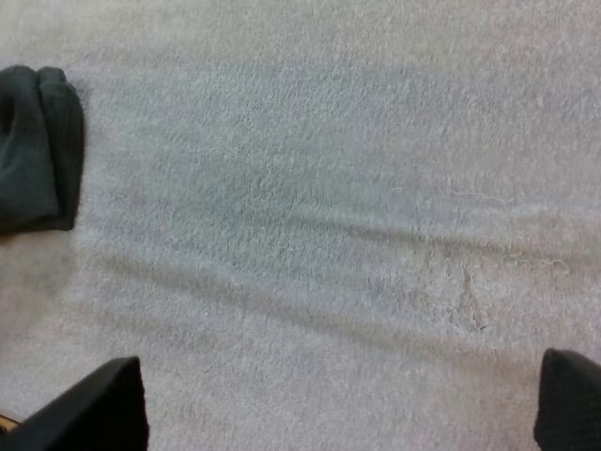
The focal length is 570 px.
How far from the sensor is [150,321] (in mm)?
439

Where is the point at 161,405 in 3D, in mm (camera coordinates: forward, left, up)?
(414, 105, -123)

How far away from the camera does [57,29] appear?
0.568 metres

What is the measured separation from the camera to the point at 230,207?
43.1cm

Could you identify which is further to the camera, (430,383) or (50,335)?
(50,335)

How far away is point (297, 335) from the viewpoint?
38.2cm

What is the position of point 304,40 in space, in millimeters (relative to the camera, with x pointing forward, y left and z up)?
(436, 2, 147)

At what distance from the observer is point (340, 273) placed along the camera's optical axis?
37.8cm

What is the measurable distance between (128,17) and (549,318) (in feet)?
1.439

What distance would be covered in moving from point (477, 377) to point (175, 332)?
0.219m

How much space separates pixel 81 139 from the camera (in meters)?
0.522

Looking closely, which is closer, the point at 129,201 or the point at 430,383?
the point at 430,383

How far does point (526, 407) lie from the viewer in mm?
317

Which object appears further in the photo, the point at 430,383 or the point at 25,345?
the point at 25,345

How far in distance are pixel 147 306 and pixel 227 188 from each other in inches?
4.37

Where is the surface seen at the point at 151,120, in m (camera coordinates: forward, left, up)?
(0.487, 0.132, 0.096)

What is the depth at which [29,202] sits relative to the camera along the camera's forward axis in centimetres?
51.1

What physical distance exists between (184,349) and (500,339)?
0.221 meters

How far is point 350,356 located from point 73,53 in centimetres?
40.1

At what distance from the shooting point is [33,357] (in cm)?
48.7

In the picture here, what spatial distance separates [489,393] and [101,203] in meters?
0.346
